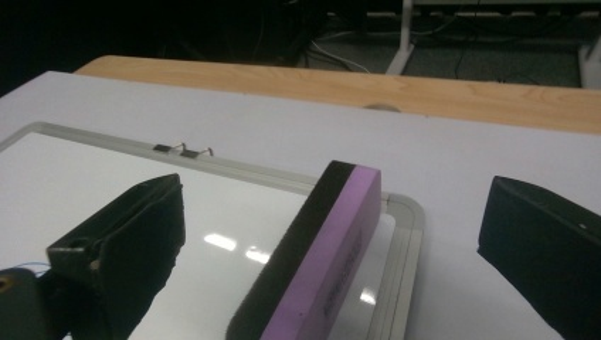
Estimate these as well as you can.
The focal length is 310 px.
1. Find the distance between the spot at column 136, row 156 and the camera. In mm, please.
290 millimeters
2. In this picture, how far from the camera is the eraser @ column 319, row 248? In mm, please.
139 millimeters
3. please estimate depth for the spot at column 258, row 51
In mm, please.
1608 millimeters
